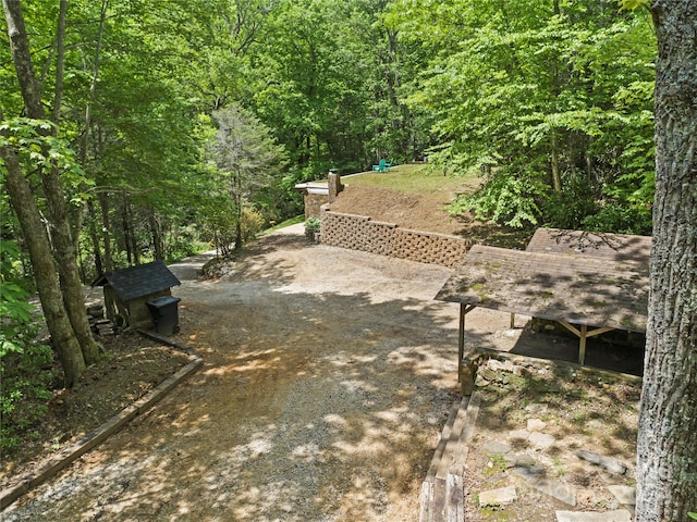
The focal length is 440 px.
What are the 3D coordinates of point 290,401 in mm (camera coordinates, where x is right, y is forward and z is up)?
(-1020, 7664, -2468)

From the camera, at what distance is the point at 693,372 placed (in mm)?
2781

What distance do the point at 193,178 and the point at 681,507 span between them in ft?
37.8

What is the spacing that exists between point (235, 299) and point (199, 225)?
9.93 m

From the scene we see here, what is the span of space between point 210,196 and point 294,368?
217 inches

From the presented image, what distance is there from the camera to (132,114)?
10008mm

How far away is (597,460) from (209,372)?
6863mm

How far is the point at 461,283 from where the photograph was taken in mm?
7527

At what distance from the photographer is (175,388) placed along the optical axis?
8297 millimetres

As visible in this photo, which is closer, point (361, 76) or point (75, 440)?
point (75, 440)

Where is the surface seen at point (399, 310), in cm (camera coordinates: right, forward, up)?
(140, 1209, -137)

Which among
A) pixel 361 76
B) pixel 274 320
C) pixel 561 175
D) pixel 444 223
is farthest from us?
pixel 361 76

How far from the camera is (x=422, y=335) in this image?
10273mm

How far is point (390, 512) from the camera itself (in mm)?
5250

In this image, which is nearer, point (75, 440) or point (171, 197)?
point (75, 440)

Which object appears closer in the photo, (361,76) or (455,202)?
(455,202)

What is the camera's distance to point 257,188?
1972 cm

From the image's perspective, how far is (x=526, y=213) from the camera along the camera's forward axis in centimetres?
1276

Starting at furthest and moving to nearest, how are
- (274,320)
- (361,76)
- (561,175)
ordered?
(361,76)
(561,175)
(274,320)

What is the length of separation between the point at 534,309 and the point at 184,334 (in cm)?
806

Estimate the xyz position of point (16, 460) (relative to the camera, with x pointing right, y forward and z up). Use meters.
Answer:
(-4.62, 6.10, -2.78)

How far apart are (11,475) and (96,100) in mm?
7562

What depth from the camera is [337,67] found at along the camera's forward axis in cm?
2864
